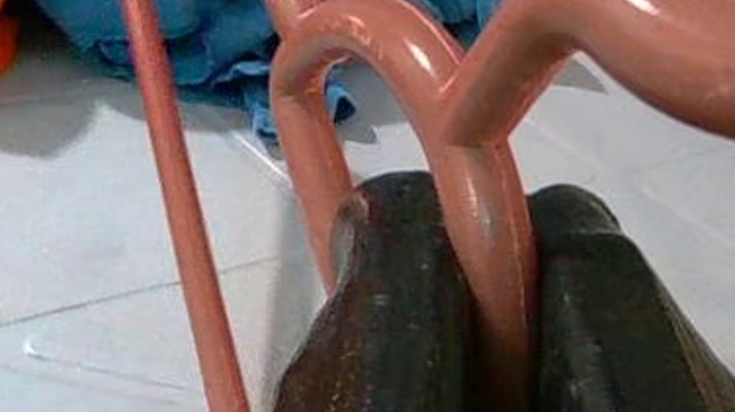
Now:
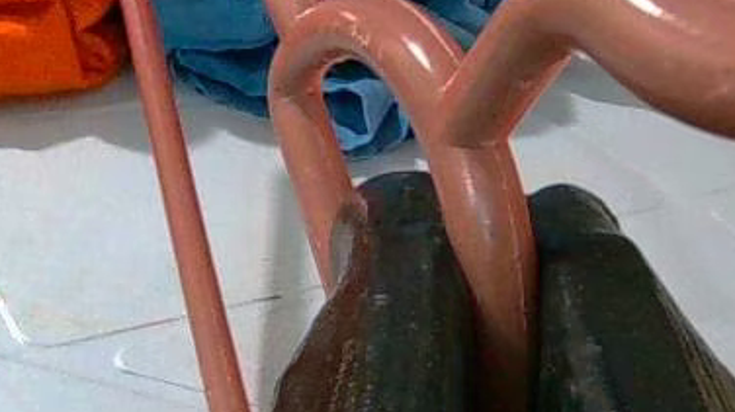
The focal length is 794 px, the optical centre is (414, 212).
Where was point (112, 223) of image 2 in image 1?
[28, 211]
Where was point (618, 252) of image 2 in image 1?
on the gripper
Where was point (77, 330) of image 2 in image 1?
out of view
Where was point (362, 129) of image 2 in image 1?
hidden
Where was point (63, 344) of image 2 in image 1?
out of view
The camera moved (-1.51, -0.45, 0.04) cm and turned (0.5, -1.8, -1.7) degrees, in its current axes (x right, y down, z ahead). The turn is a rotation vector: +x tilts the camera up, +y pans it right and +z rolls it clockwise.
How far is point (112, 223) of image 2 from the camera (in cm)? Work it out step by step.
Match in image 1: (28, 211)
Lens distortion: small
With the camera's turn undone = (28, 211) rotated by (-0.5, 1.8, 1.7) degrees = (58, 207)
Disparity in x = 58 - 112 = -54 px
Pixels from centre = 58 - 414 = -356 px
Depth = (focal length * move right - pixels from centre * move ahead) / disparity = (794 * (-1.51) - (-356) * 0.04) / (-54) = (-1198.94 - (-14.24)) / (-54) = -1184.7 / (-54) = 21.9 cm
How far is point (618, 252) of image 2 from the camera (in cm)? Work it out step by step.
Match in image 1: it moves with the camera, so can't triangulate
Depth by eye ~ 7.2 cm
